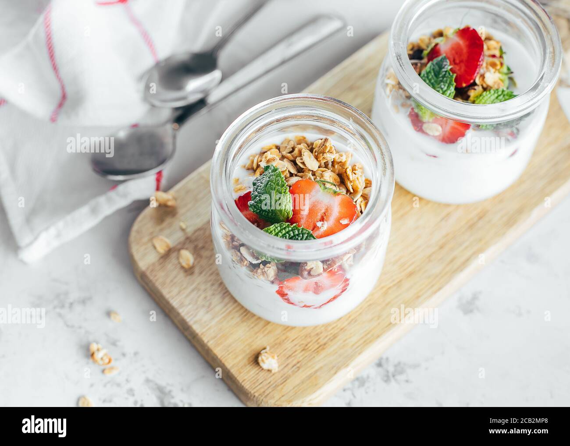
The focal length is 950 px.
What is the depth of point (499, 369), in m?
0.451
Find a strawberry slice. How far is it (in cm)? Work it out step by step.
Location: (314, 289)
Opposite edges: (279, 296), (348, 282)
Span in the image = sqrt((348 - 279)^2 + (296 - 282)^2) = 70 px
True span ≈ 2.8 cm
Distance = focal length * true span / span in the image = 950 * 2.8 / 70 = 38.0 cm
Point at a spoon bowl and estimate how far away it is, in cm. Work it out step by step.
Location: (182, 79)
Opposite edges: (144, 93), (217, 66)
Span in the image = sqrt((217 - 144)^2 + (93 - 66)^2) = 78 px
True span ≈ 4.1 cm
Distance = focal length * true span / span in the image = 950 * 4.1 / 78 = 49.9 cm
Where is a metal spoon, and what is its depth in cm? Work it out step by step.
Location: (163, 135)
Opposite edges: (100, 174), (336, 17)
Span in the image = sqrt((336 - 100)^2 + (174 - 17)^2) = 283 px
True span ≈ 14.5 cm
Distance = focal length * true span / span in the image = 950 * 14.5 / 283 = 48.7 cm
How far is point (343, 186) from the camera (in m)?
0.400
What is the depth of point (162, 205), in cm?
45.3
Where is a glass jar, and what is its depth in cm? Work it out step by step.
Location: (297, 258)
Opposite edges: (296, 325), (306, 94)
Span in the image = sqrt((306 - 296)^2 + (325 - 94)^2) = 231 px
True span ≈ 9.6 cm
Distance = focal length * true span / span in the image = 950 * 9.6 / 231 = 39.5 cm
